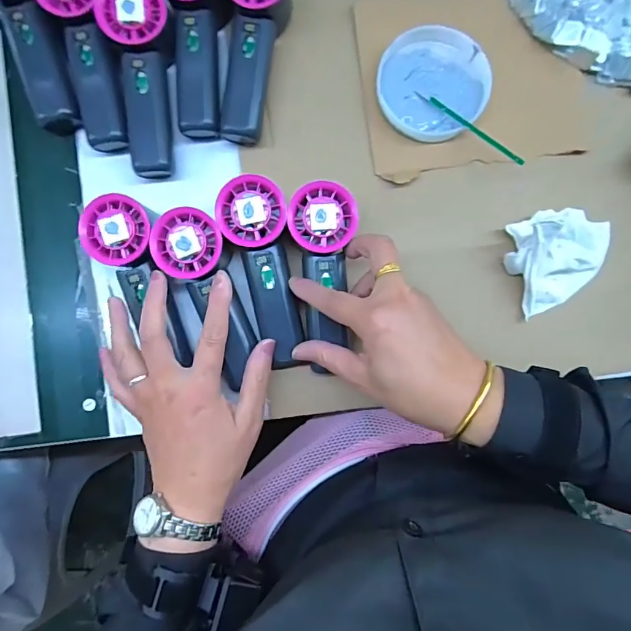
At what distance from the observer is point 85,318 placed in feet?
1.288

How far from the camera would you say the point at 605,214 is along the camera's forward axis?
40.1 centimetres

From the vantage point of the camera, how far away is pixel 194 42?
0.375 m

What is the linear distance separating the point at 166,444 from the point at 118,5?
35.7cm

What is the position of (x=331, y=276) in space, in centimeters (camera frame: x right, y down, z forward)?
(1.3, -3.3, 36.4)

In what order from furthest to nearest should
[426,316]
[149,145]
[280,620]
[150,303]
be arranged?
[149,145] > [150,303] > [426,316] > [280,620]

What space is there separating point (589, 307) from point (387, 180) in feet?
0.719

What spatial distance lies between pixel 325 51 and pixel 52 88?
247 millimetres

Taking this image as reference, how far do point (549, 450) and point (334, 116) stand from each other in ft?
1.084

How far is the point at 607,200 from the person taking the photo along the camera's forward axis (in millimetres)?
407

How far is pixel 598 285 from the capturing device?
0.397m

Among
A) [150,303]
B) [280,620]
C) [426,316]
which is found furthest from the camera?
[150,303]

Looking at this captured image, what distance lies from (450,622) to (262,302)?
0.249 meters

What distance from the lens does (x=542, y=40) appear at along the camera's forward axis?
406mm

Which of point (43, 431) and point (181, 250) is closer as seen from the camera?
point (181, 250)

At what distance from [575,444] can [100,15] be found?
0.481m

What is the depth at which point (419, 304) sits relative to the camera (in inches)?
11.85

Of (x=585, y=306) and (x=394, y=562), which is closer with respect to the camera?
(x=394, y=562)

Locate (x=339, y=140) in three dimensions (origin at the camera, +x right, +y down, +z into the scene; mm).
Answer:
(23, -165, 407)

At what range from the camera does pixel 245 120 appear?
37.3 cm

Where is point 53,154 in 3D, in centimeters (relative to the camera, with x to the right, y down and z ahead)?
(-24.6, -15.1, 40.5)

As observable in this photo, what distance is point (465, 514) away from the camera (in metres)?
0.245

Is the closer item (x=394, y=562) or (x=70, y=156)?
(x=394, y=562)
